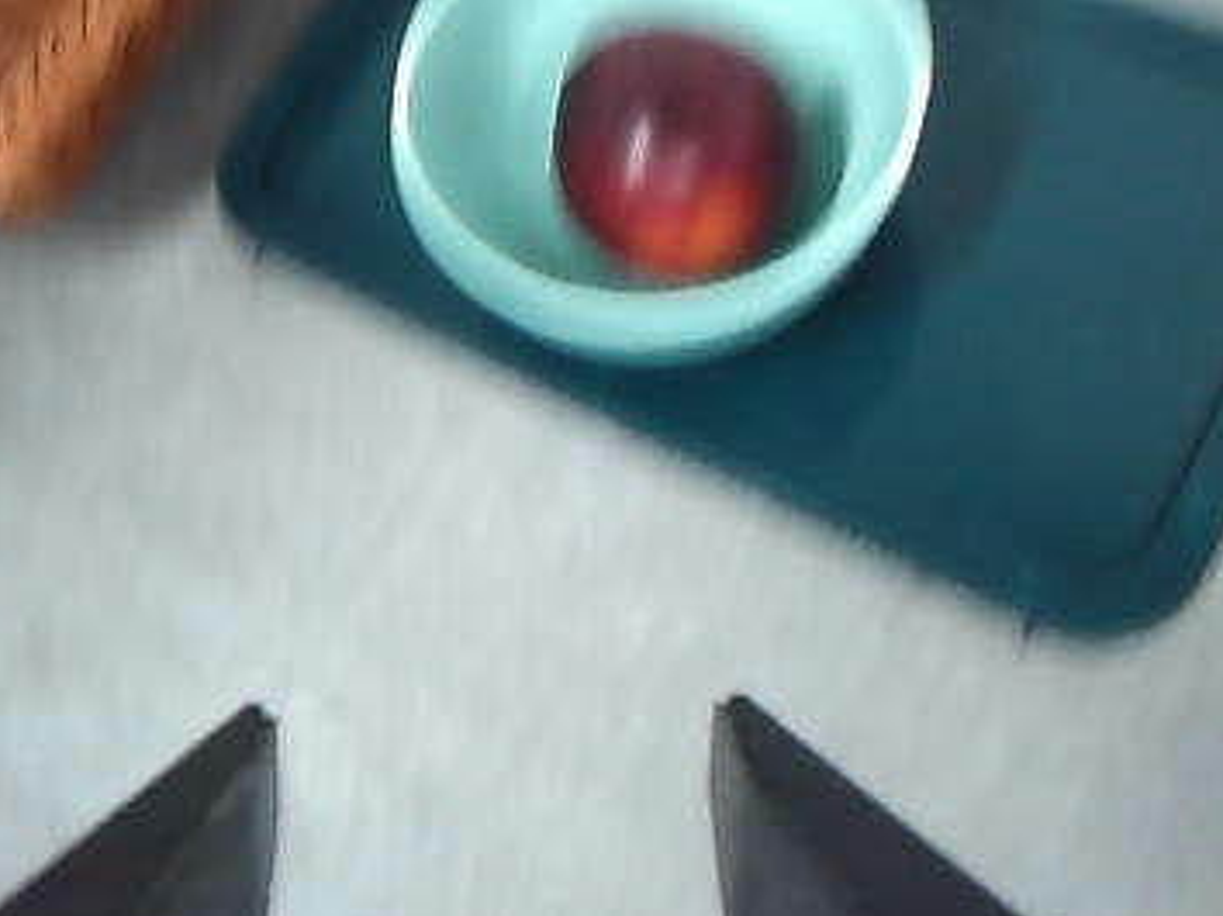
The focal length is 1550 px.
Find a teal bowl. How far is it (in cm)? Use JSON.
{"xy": [481, 209], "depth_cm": 37.9}
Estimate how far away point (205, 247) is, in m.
0.427
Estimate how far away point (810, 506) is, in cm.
35.9
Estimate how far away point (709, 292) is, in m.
0.334
